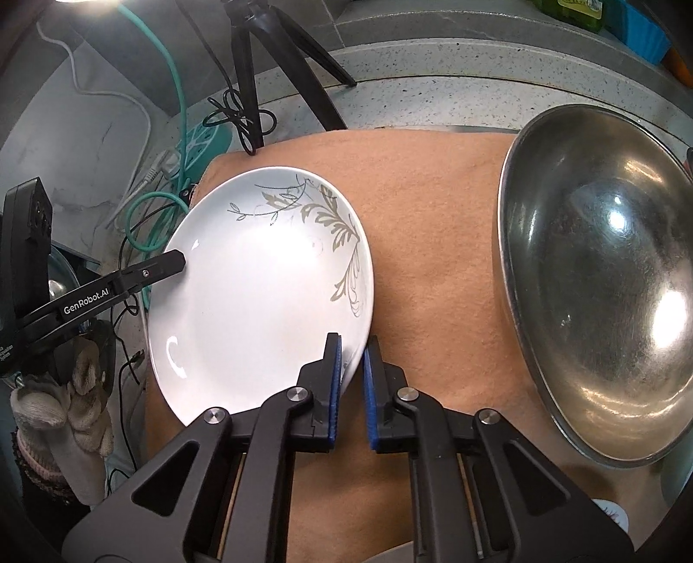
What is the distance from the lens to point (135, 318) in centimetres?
27.8

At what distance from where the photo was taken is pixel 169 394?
14.0 cm

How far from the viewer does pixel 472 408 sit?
11.0cm

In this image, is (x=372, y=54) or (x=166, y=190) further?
(x=166, y=190)

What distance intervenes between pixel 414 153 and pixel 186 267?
19.1cm

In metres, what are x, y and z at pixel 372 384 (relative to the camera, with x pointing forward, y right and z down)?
(0.085, 0.008, 0.037)

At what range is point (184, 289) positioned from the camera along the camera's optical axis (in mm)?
181

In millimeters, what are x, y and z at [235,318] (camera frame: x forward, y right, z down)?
(168, -76, 29)

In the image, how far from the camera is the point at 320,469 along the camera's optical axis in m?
0.126

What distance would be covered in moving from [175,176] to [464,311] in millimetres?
361

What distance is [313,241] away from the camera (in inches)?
6.38

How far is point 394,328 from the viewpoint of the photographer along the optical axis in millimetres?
137

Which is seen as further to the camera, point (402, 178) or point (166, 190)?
point (166, 190)

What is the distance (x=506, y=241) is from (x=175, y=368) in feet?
0.673

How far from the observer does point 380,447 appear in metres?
0.065

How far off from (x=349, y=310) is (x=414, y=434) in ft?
0.260

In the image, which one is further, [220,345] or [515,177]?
[220,345]

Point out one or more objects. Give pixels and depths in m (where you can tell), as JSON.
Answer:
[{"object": "tan mat", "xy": [433, 243], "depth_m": 0.144}, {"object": "black tripod", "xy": [290, 59], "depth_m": 0.146}, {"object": "steel bowl", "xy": [602, 282]}]
